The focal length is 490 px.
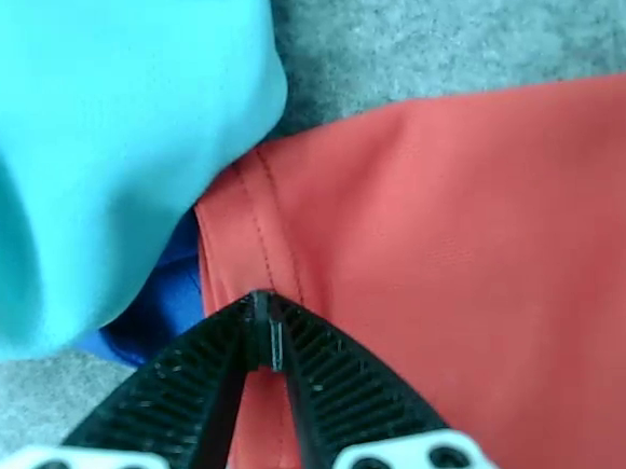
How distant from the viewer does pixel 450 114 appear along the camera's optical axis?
130 mm

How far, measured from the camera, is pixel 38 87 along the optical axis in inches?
3.20

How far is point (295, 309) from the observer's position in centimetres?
11.7

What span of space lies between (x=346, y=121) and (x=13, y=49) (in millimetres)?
78

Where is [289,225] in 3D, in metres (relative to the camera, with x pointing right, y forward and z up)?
(-0.006, 0.126, 0.002)

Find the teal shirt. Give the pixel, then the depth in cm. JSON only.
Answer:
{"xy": [86, 135], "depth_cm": 8.4}

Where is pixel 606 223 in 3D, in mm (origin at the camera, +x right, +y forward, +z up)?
(75, 131, 3)

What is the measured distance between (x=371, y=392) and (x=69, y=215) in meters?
0.064

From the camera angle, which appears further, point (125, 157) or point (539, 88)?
point (539, 88)

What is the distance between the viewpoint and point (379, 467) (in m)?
0.076

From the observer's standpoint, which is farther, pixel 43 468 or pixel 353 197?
pixel 353 197

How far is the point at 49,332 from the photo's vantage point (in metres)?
0.092

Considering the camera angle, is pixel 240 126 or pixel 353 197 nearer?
pixel 240 126

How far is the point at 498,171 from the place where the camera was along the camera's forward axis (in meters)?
0.130

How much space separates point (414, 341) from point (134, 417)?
7.4cm

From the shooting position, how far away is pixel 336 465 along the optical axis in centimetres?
7.5

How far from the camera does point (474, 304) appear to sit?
0.131 m

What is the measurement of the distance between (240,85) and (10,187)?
45 mm
